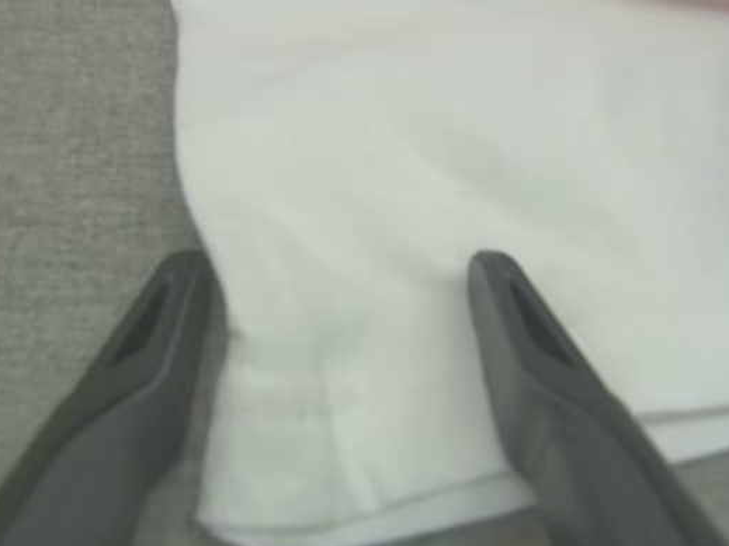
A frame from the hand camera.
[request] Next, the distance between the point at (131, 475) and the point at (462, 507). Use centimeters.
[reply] 4.2cm or so.
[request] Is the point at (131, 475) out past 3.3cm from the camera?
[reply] yes
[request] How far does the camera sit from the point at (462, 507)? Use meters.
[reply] Around 0.091m.
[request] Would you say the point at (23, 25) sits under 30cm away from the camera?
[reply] yes
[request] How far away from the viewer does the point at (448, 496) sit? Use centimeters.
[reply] The camera is 9.2cm from the point at (448, 496).
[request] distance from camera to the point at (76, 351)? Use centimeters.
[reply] Roughly 9.5cm from the viewpoint.
